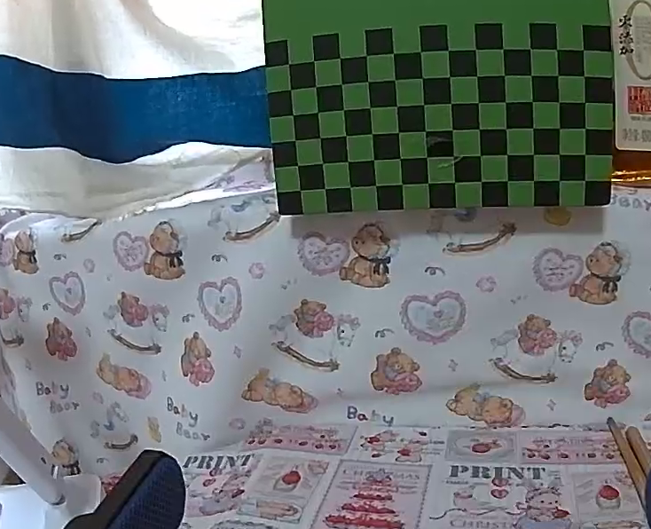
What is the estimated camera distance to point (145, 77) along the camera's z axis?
1.079 ft

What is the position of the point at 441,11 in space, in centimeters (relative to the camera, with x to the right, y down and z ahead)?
(5.1, -12.2, 23.7)

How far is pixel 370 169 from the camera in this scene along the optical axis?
27.1 centimetres

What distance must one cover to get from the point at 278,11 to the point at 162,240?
15.7 cm

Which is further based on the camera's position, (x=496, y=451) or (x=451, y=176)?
(x=496, y=451)

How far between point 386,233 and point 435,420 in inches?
4.78

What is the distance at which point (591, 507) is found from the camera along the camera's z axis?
23.1 centimetres

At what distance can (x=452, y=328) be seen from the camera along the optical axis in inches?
11.99

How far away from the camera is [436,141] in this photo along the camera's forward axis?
0.848 feet

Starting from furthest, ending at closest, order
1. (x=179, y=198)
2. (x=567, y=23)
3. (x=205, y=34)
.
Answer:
(x=179, y=198)
(x=205, y=34)
(x=567, y=23)

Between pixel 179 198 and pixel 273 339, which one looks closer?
pixel 273 339

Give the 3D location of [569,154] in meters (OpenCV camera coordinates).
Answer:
(0.118, -0.056, 0.244)

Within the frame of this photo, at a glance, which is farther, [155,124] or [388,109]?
[155,124]

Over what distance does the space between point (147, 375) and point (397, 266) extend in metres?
0.19

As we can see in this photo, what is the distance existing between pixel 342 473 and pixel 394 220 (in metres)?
0.14

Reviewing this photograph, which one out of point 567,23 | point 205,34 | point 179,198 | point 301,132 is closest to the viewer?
point 567,23

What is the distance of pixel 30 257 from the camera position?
0.37 meters

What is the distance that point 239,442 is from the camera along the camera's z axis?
347 mm

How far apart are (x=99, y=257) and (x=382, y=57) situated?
0.747ft

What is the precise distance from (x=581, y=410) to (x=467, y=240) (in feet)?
0.43

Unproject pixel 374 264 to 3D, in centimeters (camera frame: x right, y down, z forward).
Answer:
(2.8, 0.0, 30.7)

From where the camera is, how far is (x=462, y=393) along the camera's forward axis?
12.42 inches

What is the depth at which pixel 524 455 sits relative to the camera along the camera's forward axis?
11.22 inches
